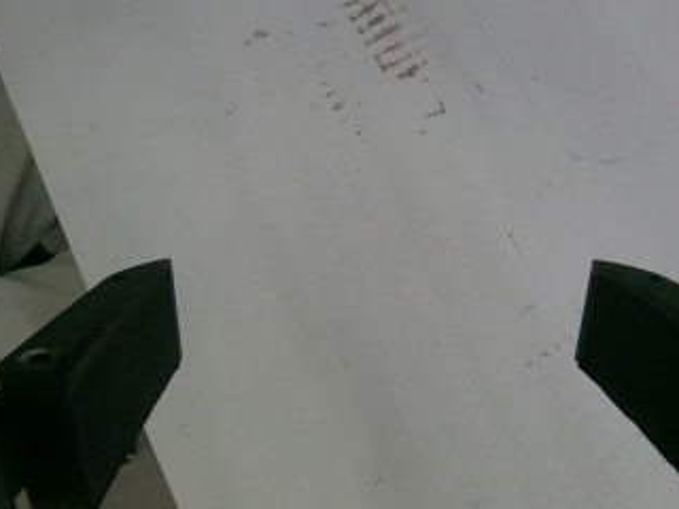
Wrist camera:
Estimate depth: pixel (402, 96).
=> 30.1cm
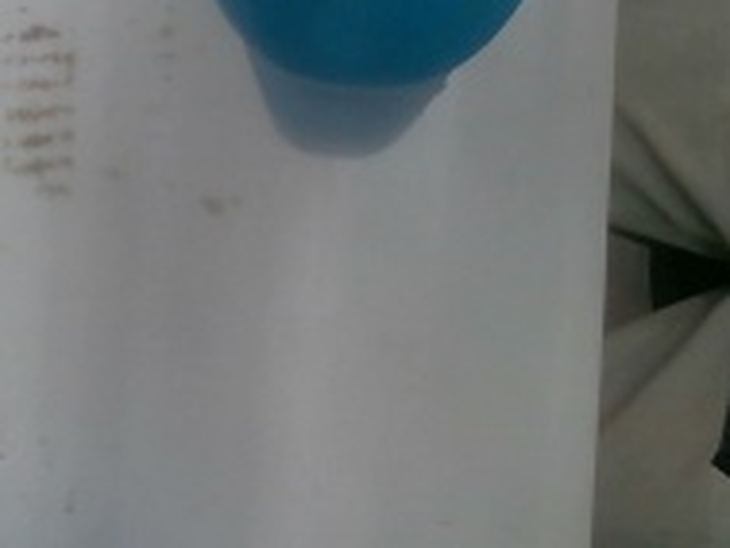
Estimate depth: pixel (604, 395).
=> 49.7cm
